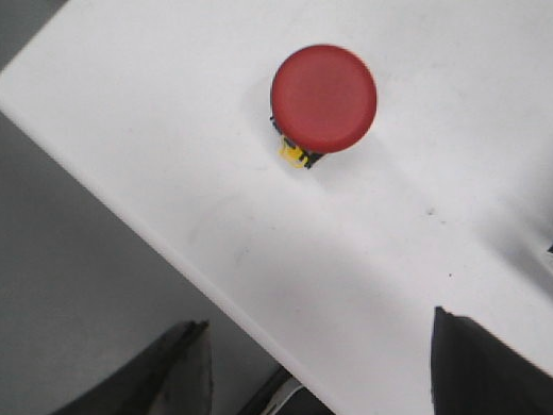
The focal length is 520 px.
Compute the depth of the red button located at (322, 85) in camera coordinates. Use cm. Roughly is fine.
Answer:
19cm
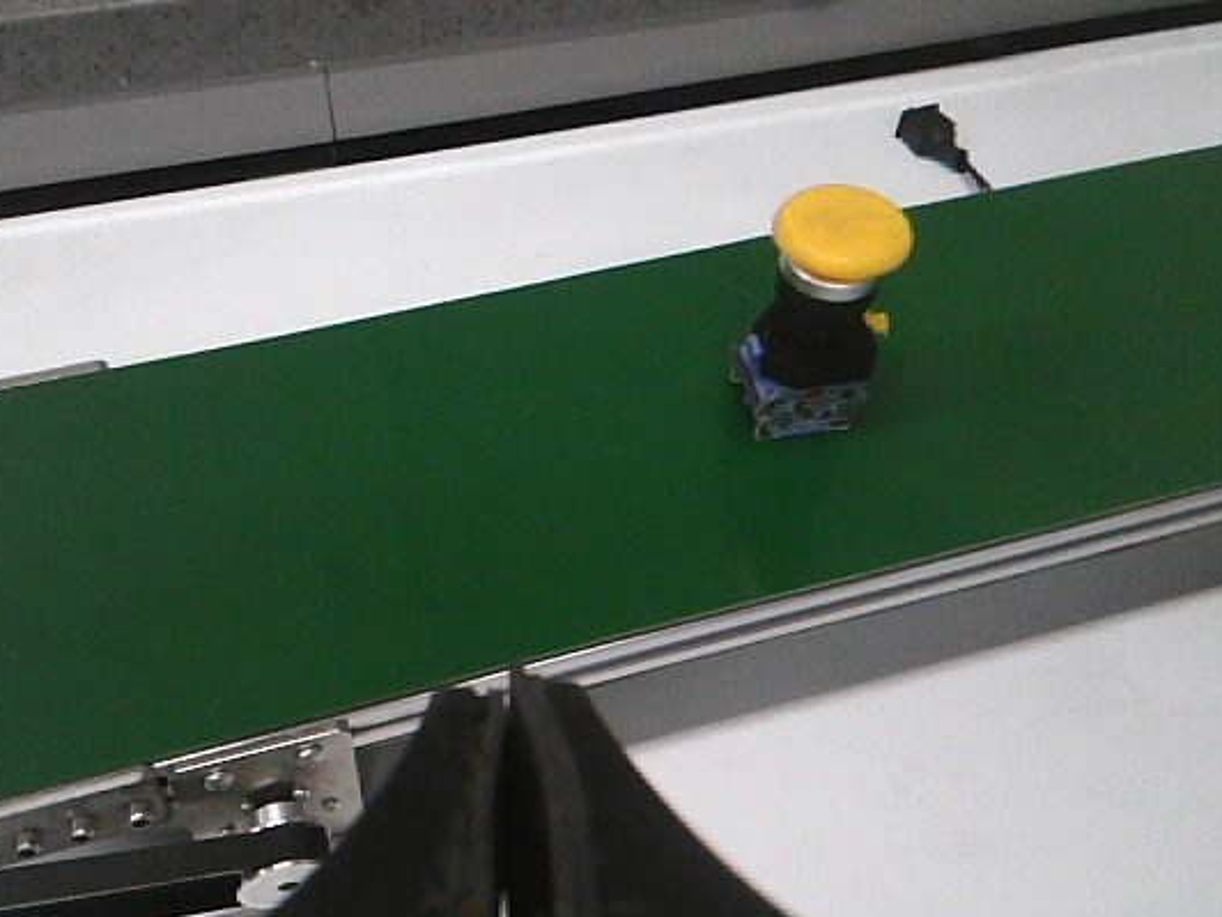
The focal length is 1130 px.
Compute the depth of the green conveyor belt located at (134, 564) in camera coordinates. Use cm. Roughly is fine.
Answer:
34cm
